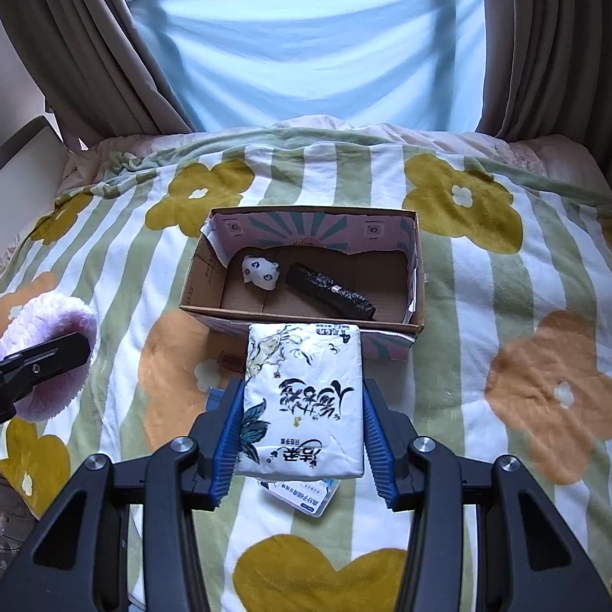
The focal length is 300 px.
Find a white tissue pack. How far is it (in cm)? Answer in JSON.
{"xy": [303, 428], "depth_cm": 9.9}
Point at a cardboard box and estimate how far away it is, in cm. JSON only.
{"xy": [368, 248], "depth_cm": 47.2}
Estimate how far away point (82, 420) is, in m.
0.387
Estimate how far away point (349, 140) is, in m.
0.612
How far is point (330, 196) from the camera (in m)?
0.548
